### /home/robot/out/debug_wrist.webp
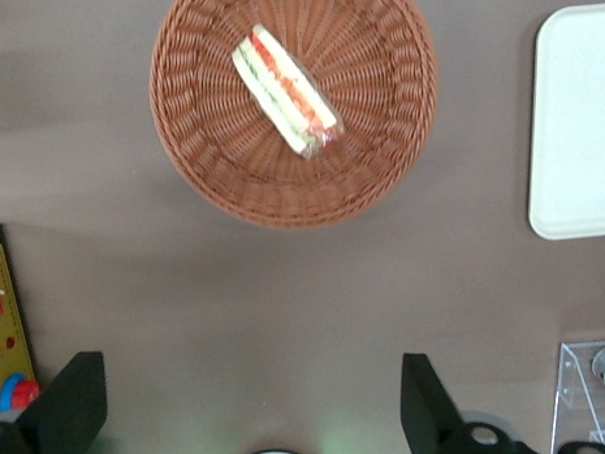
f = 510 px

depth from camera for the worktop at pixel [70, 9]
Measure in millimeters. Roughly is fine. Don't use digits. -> Five hundred twenty-eight millimetres.
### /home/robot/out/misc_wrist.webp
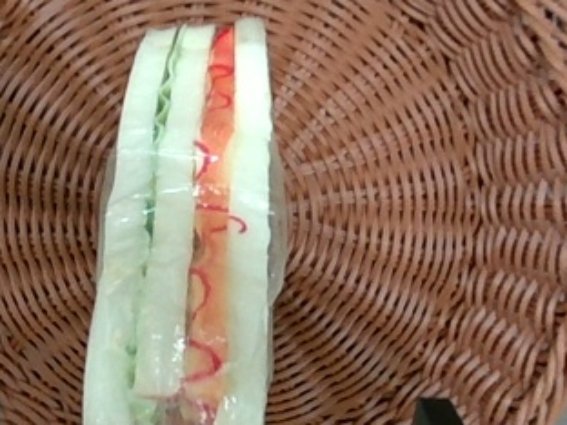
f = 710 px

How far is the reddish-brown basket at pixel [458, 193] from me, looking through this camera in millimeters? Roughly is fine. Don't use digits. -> Two hundred ninety-four millimetres.
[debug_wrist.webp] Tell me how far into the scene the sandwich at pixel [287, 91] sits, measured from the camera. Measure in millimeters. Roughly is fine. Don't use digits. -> Four hundred sixty-four millimetres.
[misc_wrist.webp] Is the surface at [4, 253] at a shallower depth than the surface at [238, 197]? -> No.
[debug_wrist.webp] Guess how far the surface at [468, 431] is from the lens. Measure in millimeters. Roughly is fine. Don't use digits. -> One hundred nine millimetres.
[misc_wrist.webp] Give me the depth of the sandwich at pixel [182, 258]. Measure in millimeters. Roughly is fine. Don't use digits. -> Two hundred millimetres.
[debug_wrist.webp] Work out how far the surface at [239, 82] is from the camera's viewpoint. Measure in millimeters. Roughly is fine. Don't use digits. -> Five hundred forty-three millimetres.
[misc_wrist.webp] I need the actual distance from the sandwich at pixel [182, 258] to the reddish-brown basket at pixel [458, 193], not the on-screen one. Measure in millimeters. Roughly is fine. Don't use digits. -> One hundred thirty-nine millimetres.
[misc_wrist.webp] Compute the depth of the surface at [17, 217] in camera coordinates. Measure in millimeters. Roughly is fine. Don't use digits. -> Two hundred eighty-eight millimetres.
